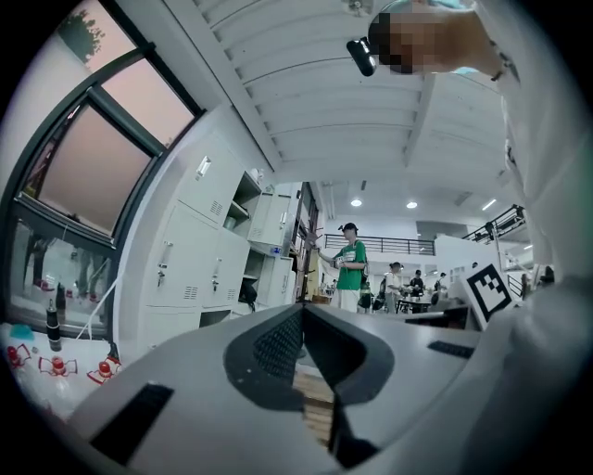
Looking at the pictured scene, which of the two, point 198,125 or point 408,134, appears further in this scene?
point 408,134

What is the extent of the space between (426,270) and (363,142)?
716.0 centimetres

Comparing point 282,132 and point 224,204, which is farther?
point 282,132

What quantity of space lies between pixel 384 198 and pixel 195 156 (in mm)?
6423

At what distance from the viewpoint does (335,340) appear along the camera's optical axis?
0.228 ft

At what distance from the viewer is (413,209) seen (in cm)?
524.5

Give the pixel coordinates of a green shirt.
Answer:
(348, 277)

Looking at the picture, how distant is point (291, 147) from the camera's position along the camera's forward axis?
6.030ft

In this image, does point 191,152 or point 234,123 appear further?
point 234,123

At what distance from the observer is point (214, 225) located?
0.68 metres

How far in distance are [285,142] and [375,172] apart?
4.322 ft

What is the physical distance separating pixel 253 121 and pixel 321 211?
18.050 feet

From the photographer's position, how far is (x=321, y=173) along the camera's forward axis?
1.94 m

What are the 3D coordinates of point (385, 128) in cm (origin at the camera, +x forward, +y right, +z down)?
(124.3, 104.0, -127.7)

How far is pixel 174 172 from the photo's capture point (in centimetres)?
56.8

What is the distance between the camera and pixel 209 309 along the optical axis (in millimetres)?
642

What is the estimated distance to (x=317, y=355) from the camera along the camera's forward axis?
0.08 meters

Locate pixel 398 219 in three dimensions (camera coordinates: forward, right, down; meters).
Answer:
(6.156, 5.110, -0.865)
